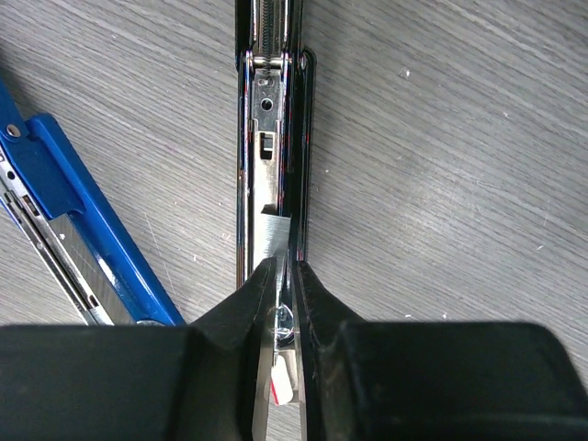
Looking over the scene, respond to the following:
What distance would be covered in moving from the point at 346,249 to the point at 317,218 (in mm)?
22

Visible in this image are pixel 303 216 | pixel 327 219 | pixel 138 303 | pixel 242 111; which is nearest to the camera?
pixel 242 111

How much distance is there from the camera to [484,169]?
159 millimetres

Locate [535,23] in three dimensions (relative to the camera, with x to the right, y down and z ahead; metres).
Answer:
(0.094, -0.077, 0.137)

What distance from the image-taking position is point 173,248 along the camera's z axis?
0.644 ft

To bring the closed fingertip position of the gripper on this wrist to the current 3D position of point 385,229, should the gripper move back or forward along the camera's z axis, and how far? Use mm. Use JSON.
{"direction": "forward", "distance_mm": 27}

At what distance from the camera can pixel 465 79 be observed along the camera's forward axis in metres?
0.15

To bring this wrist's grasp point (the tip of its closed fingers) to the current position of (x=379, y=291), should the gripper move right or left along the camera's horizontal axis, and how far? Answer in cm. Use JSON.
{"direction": "right", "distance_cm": 5.0}

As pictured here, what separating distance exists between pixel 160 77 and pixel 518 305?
8.13 inches

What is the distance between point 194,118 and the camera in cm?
16.8

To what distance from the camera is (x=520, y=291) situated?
0.586 feet

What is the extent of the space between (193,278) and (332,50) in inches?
5.35

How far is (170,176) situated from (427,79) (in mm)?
127

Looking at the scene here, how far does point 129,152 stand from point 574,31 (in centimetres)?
19.7

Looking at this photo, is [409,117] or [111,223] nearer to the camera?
[409,117]

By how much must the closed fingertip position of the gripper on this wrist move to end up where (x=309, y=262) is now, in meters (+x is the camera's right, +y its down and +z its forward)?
(0.013, 0.002, 0.039)

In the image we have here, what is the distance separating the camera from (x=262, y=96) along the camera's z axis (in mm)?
132

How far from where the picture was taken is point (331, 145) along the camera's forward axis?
0.16 metres

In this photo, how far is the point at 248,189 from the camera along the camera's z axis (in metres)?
0.14

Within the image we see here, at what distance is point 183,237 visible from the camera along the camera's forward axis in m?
0.19

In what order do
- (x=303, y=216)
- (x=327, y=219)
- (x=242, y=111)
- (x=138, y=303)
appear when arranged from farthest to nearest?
(x=138, y=303)
(x=327, y=219)
(x=303, y=216)
(x=242, y=111)

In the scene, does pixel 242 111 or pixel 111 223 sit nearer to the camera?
pixel 242 111

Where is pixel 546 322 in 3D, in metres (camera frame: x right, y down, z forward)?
(0.132, 0.050, 0.183)

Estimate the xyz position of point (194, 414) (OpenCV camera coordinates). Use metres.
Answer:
(-0.012, 0.024, 0.045)

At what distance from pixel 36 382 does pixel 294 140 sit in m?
0.12

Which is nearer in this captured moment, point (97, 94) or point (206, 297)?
point (97, 94)

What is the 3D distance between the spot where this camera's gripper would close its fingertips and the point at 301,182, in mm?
36
